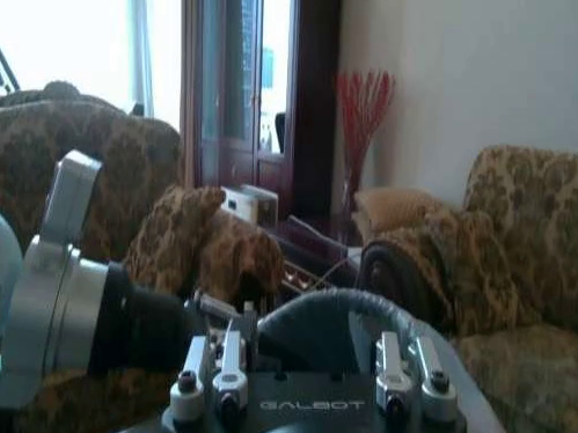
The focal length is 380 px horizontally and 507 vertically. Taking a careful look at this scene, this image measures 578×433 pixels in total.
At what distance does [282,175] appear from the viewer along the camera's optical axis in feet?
9.039

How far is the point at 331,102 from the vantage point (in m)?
2.823

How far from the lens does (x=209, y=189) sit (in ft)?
5.008

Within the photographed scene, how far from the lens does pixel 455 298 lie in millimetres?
1407

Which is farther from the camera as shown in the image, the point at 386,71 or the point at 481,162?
the point at 386,71

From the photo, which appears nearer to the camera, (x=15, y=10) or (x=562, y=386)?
(x=562, y=386)

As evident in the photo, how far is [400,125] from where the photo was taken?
2472mm

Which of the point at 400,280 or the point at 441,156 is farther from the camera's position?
the point at 441,156

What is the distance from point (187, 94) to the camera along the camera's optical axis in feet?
12.871

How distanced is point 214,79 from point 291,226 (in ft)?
5.384

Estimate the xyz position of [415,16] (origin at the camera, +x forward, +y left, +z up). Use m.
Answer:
(2.353, -0.786, 0.938)

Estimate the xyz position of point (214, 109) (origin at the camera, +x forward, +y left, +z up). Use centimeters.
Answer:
(347.0, 69.3, 74.8)

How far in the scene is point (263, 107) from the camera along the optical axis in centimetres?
291.3

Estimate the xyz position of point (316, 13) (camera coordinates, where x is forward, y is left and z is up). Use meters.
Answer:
(2.625, -0.191, 1.070)

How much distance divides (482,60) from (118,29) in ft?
10.408

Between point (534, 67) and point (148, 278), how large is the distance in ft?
6.414

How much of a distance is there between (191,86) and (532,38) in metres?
2.992

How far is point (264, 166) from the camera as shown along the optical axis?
2937mm

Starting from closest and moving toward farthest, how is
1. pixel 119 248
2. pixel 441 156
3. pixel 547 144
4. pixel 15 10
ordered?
pixel 119 248
pixel 547 144
pixel 441 156
pixel 15 10

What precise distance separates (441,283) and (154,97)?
3282 mm

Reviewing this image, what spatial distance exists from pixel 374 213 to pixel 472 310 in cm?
69.5

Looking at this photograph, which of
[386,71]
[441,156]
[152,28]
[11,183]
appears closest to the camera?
[11,183]

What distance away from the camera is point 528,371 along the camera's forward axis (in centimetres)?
118.1
